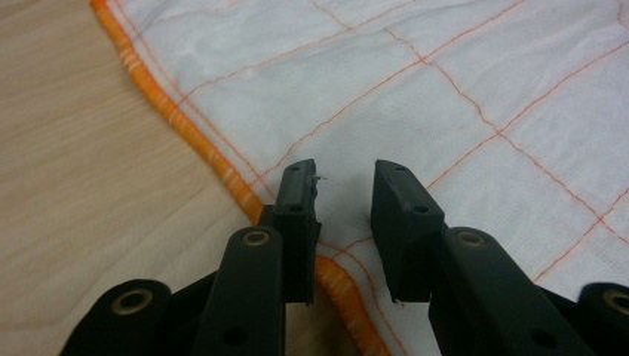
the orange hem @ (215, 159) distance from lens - 4.7 in
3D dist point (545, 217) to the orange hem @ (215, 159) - 4.7 in
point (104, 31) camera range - 6.0 in
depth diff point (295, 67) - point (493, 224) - 1.3 in
